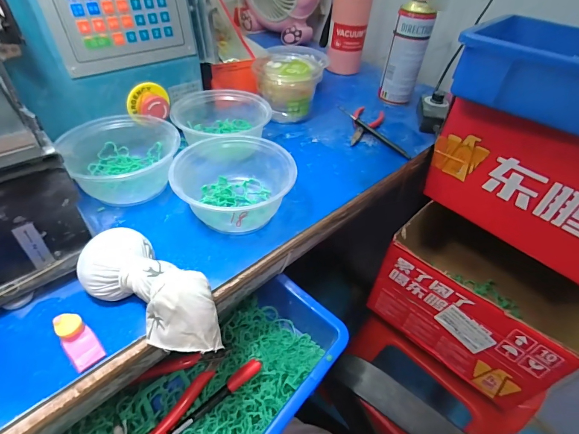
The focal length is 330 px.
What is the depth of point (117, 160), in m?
0.385
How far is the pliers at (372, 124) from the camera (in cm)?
56.1
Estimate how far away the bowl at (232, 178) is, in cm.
39.0
